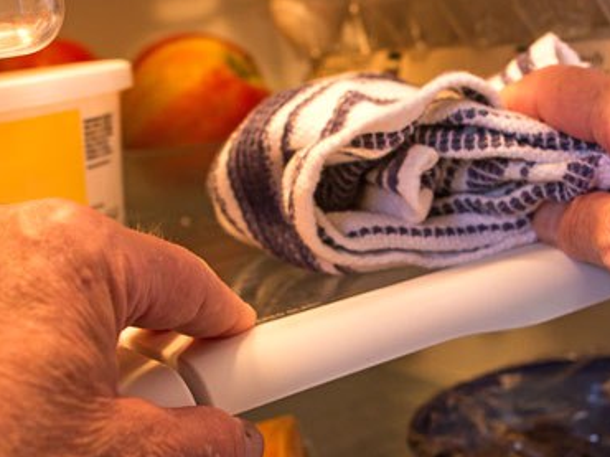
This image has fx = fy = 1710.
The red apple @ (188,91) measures 85 millimetres across.
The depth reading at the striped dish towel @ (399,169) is 685 millimetres.
